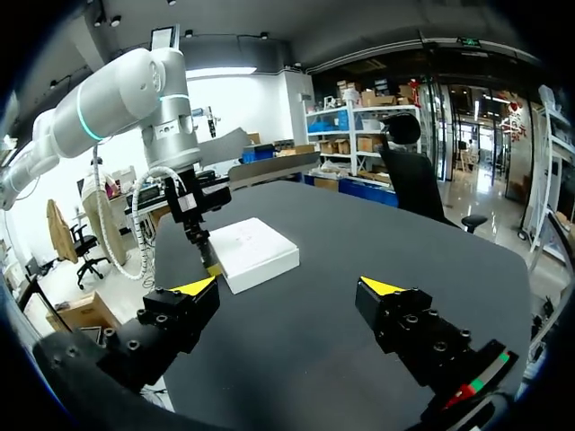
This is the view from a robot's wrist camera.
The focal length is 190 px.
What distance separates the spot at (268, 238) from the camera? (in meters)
The estimated depth of the spot at (268, 238) from the camera is 0.374 meters.
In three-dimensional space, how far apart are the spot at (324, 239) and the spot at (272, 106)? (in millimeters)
The estimated distance from the spot at (272, 106) to the spot at (324, 239) is 3925 millimeters.
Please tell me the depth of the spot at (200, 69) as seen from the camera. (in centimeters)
From where the picture was taken, the spot at (200, 69) is about 225.8 centimeters away.
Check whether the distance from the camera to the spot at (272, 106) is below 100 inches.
Nope.
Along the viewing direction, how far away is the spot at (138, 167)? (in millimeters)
The estimated depth of the spot at (138, 167) from the camera is 2522 millimeters.
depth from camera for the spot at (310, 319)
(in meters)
The range from the camera to the spot at (310, 319) is 0.235 meters.
